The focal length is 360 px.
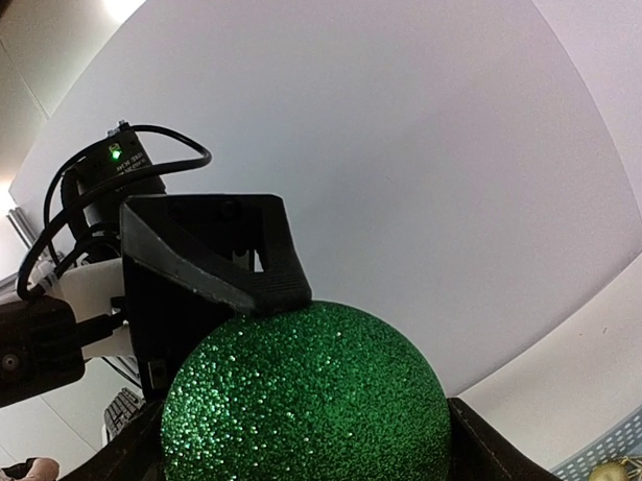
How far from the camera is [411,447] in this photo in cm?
7.3

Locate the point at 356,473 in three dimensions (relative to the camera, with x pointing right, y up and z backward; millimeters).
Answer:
(8, -51, -68)

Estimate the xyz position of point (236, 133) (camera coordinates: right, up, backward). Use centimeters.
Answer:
(-13.5, 17.3, -54.8)

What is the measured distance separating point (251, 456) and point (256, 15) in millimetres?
596

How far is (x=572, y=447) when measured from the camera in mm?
383

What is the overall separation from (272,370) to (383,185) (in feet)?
1.671

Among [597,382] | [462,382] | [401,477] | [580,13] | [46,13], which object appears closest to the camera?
[401,477]

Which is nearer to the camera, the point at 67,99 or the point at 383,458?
the point at 383,458

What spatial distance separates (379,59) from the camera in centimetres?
50.6

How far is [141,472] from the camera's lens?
68 millimetres

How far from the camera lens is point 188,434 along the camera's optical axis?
0.072 meters

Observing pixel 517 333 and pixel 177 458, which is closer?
pixel 177 458

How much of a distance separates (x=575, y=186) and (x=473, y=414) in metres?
0.644

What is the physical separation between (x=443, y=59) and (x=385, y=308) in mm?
431

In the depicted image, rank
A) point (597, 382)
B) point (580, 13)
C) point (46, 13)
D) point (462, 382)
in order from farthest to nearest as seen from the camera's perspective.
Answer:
point (46, 13) → point (462, 382) → point (597, 382) → point (580, 13)

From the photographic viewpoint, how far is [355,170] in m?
0.557

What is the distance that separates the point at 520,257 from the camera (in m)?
0.582

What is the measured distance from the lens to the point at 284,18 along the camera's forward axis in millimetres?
493

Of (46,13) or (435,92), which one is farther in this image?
(46,13)

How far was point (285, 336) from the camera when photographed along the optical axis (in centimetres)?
8.2

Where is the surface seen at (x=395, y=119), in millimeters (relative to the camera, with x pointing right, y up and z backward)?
(116, 188, -531)

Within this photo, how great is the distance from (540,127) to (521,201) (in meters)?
0.135

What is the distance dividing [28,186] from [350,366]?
833 mm
